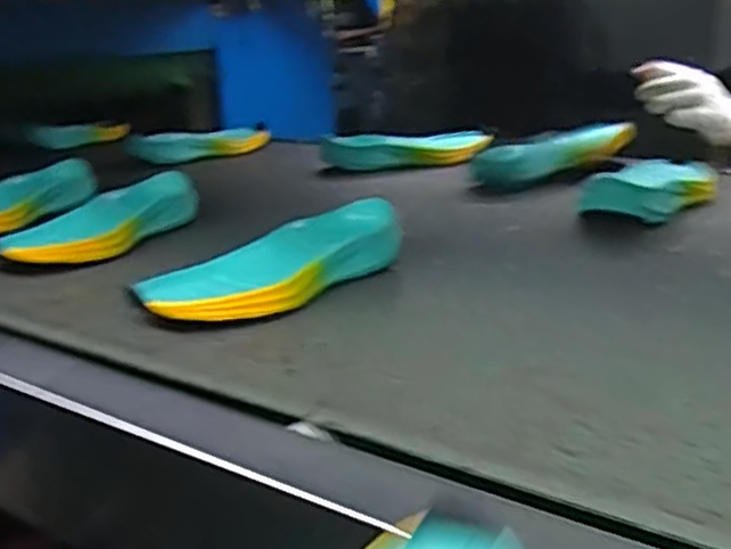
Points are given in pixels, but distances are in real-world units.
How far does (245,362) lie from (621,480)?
0.22 m

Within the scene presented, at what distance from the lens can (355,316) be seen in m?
0.55

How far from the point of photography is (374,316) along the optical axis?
0.55 meters

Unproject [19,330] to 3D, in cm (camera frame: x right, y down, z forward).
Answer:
(-22.6, 3.7, 53.7)

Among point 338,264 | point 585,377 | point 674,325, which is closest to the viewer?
point 585,377

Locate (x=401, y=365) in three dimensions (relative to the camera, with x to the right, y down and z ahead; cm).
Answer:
(2.0, 5.1, 46.3)

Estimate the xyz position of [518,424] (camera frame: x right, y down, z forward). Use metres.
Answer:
(0.073, 0.072, 0.389)

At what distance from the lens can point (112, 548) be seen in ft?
2.90

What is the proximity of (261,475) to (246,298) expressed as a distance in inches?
7.81

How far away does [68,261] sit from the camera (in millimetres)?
667

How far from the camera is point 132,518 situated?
2.886ft

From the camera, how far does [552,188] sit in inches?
34.75

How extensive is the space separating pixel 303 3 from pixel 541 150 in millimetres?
701

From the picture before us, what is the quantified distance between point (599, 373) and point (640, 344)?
5.7 cm

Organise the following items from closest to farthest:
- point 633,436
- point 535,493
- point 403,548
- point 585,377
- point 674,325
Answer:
point 403,548, point 535,493, point 633,436, point 585,377, point 674,325

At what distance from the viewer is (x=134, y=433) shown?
39.0 centimetres

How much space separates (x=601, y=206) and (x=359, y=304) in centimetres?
29.2

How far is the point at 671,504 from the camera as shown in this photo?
1.064 feet

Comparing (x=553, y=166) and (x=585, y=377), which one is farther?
(x=553, y=166)

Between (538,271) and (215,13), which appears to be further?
(215,13)

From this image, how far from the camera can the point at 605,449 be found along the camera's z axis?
368mm

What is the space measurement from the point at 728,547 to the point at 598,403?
0.397 ft

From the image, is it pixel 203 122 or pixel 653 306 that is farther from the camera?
pixel 203 122
